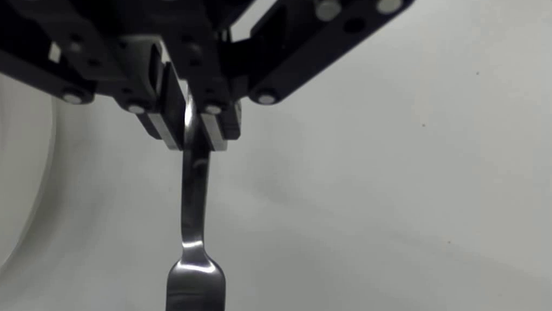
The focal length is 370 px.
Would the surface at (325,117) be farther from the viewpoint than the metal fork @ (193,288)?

yes

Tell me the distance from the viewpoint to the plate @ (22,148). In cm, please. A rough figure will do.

23 centimetres

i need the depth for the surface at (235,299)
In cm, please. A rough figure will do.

21 centimetres

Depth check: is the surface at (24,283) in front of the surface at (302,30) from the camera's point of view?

no

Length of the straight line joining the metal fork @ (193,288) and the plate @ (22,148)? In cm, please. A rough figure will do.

16 centimetres

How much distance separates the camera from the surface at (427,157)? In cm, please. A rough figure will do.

22 centimetres

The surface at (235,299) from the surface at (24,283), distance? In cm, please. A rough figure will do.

13 centimetres

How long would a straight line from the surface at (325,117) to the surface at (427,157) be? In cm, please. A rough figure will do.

6 centimetres

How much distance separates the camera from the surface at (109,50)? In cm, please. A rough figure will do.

9 centimetres

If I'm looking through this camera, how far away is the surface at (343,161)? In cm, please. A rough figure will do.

22 centimetres

